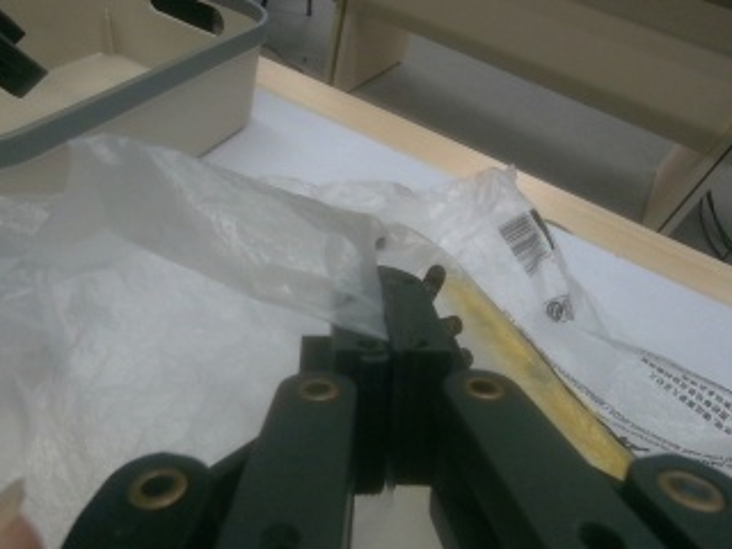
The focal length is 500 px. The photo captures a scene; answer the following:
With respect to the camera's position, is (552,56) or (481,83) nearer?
(552,56)

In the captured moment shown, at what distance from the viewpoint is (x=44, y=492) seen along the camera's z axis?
199mm

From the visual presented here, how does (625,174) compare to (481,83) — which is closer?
(625,174)

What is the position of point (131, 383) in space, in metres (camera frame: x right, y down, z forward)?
(-0.113, 0.052, 0.231)

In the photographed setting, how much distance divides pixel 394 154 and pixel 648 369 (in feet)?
0.86

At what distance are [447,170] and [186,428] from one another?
342 millimetres

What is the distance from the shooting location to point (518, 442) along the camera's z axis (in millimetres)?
60

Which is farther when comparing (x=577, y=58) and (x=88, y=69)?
(x=577, y=58)

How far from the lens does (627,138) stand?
2220 mm

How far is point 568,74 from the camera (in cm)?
150.6

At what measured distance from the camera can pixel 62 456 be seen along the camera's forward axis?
0.21 meters

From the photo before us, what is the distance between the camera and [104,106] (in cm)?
26.1

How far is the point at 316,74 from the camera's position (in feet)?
6.61

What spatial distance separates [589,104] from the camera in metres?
1.53

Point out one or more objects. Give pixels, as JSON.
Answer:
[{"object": "plastic bag", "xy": [131, 332]}]

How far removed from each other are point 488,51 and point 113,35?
136.1 centimetres

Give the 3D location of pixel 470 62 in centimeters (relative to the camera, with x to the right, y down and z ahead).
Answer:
(49.8, -102.2, 243.9)

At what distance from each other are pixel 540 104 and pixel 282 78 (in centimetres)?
203.2
